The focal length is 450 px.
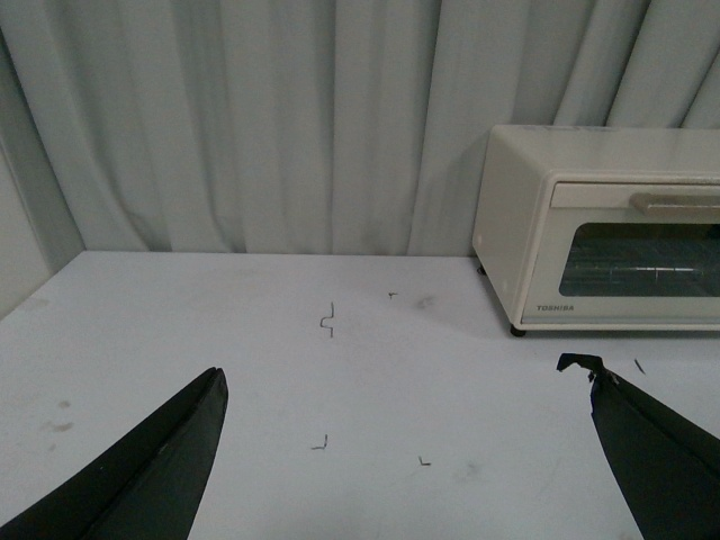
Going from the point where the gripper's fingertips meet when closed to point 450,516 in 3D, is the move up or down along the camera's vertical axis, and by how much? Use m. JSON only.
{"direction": "down", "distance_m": 0.159}

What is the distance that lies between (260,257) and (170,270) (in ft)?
0.416

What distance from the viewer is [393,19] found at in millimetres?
495

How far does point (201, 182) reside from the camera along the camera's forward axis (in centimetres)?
59.9

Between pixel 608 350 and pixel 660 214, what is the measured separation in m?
0.168

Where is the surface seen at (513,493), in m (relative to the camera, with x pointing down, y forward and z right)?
(0.171, 0.352, 0.121)

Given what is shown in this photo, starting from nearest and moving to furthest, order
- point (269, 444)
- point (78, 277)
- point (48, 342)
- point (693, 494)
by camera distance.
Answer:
point (693, 494) → point (269, 444) → point (48, 342) → point (78, 277)

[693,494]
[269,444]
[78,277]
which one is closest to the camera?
[693,494]

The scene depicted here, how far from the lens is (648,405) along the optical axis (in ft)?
0.279

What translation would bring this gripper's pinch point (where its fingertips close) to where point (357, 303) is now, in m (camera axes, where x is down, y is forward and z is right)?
(0.013, 0.472, -0.012)

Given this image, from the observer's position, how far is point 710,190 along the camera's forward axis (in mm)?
403

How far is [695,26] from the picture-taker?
506 millimetres

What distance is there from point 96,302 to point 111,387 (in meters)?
0.170

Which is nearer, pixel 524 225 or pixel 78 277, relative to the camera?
pixel 524 225

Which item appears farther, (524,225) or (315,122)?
(315,122)

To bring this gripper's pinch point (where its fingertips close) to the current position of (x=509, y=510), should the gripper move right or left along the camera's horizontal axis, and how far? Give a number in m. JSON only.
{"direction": "right", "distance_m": 0.105}

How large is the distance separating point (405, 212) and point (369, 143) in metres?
0.111

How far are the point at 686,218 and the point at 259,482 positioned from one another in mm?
447

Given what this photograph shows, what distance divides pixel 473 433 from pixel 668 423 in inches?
13.59

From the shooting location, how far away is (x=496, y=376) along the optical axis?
465 millimetres

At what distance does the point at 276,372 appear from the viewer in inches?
18.27

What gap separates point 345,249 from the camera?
66.4 centimetres

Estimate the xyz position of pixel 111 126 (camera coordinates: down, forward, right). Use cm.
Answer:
(-19.1, 56.8, -31.6)

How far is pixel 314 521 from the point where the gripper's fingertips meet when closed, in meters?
0.282

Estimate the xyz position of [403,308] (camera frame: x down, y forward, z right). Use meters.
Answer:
(0.041, 0.566, 0.055)

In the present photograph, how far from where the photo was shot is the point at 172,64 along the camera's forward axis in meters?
0.518

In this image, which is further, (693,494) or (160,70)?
(160,70)
